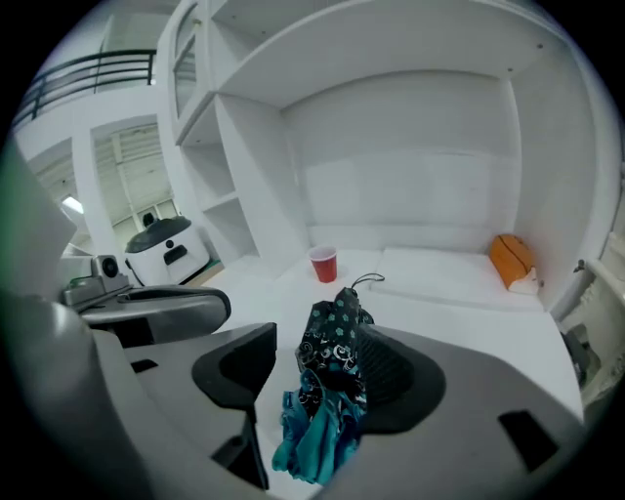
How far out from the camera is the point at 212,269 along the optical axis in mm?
824

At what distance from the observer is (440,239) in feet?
1.211

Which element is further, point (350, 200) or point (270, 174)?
point (350, 200)

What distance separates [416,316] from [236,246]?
2.244ft

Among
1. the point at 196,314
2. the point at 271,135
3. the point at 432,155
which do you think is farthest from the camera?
the point at 271,135

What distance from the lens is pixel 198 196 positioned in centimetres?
45.9

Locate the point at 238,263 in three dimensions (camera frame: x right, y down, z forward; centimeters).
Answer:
(-32.8, 5.3, 59.3)

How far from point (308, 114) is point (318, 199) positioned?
0.295 metres

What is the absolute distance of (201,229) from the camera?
95.8cm

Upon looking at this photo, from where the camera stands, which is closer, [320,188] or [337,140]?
[337,140]

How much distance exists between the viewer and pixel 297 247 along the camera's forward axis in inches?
21.12

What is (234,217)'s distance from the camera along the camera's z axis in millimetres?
588

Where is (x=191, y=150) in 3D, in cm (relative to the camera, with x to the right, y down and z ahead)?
(-45.8, -37.2, 39.0)

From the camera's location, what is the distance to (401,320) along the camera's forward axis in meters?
0.236

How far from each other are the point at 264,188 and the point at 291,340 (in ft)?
1.258

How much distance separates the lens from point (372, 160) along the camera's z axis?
37.7 cm

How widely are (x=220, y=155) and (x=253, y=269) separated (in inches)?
19.43

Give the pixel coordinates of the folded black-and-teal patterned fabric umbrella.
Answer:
[334,356]
